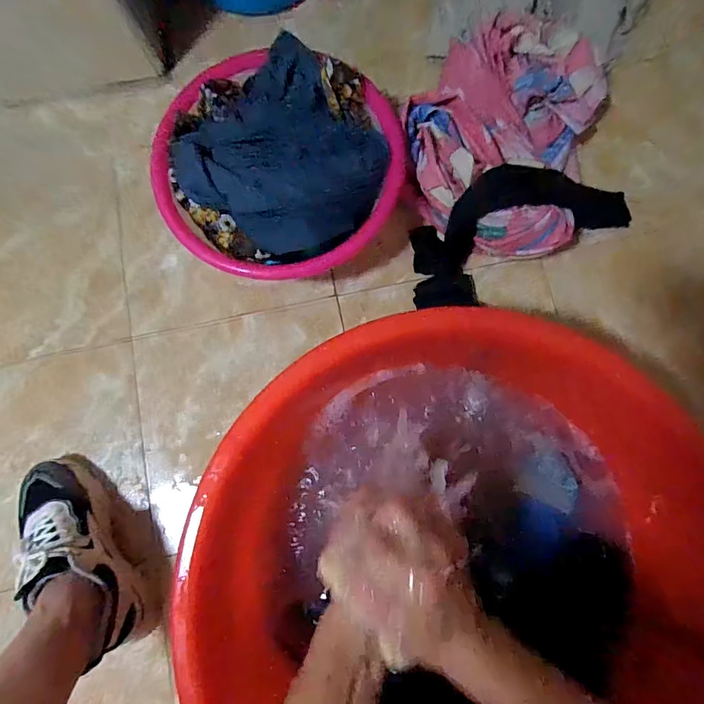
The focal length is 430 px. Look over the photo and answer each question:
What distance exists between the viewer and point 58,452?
1.872 ft

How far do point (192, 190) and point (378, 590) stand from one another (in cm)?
48.4

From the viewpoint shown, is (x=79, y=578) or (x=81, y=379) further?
(x=81, y=379)

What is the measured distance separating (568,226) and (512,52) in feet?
0.85

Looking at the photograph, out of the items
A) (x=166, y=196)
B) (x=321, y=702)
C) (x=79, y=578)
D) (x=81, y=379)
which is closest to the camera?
(x=321, y=702)

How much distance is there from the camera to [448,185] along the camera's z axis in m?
0.55

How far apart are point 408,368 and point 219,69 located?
1.483 ft

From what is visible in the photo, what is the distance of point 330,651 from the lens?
31.0cm

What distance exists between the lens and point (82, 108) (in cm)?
66.7

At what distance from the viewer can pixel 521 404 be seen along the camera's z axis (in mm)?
533

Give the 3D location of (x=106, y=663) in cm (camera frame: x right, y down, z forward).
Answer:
(-29.8, 37.9, 52.4)

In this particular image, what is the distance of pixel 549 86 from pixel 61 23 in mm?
691

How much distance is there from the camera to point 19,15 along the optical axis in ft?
1.94

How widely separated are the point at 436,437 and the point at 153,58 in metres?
0.72

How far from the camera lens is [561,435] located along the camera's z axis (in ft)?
1.72

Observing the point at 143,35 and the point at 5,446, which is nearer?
the point at 5,446

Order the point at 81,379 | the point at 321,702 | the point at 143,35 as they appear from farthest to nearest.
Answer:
the point at 143,35 → the point at 81,379 → the point at 321,702

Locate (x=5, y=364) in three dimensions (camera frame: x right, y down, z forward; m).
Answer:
(-0.468, 0.017, 0.582)

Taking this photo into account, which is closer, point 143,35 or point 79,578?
point 79,578

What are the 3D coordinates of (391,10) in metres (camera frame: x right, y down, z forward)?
(0.064, -0.550, 0.695)

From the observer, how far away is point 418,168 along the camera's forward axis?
22.41 inches

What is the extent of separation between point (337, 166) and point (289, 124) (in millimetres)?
78

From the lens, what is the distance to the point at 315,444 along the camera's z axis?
1.717 ft
